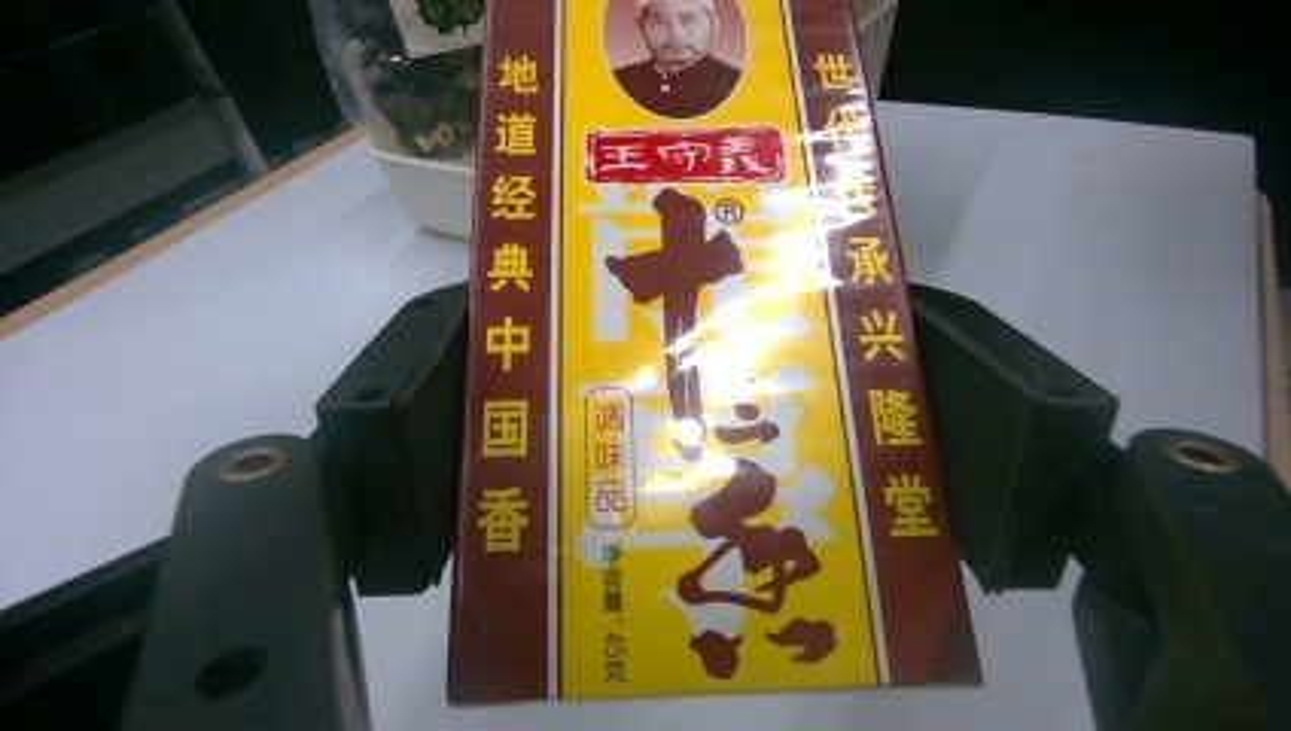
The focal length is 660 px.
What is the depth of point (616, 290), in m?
0.08
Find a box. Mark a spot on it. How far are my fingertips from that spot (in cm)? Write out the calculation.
Where the fingertips would meet: at (674, 337), depth ≈ 10.8 cm
Box: at (704, 546), depth ≈ 7.0 cm
Ahead = object depth - fingertip depth = 7.0 - 10.8 = -3.8 cm
Right of the fingertips ≈ 0.2 cm
Down from the fingertips ≈ 2.4 cm
Straight-line distance = sqrt(ahead^2 + right^2 + down^2) = sqrt((-3.8)^2 + 0.2^2 + 2.4^2) = 4.5 cm
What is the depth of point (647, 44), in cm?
9.3
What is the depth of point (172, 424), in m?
0.27
